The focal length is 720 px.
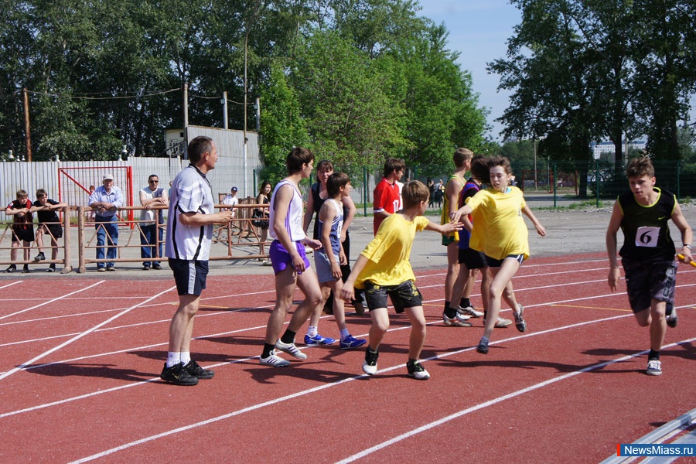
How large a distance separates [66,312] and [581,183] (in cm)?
3329

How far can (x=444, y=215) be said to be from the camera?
28.8 ft

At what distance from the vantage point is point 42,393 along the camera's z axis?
593 centimetres

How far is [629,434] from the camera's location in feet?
15.2

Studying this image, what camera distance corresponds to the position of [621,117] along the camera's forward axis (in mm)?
50906

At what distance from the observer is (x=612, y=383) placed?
5.79 metres

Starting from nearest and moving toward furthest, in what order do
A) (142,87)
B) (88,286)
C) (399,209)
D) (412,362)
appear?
(412,362) < (399,209) < (88,286) < (142,87)

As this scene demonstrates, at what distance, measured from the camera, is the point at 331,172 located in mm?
7910

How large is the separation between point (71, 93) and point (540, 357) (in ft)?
161

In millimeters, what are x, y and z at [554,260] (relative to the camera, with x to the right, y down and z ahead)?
(4163, 568, 14570)

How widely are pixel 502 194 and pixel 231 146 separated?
34032 millimetres

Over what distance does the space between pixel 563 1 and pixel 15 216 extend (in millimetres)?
46599

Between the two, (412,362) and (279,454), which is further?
(412,362)

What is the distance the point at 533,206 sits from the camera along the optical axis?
3753 centimetres

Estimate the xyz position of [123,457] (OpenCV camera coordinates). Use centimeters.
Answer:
(-137, 138, 442)

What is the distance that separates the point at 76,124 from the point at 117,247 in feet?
133

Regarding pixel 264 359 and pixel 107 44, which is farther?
pixel 107 44

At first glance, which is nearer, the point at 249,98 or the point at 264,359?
the point at 264,359

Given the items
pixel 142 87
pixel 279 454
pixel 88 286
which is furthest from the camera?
pixel 142 87

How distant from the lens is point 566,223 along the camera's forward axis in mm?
26109

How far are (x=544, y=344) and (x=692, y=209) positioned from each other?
28.2 m

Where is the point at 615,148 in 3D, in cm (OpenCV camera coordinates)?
(1977, -621, 5356)

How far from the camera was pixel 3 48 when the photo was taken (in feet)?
157
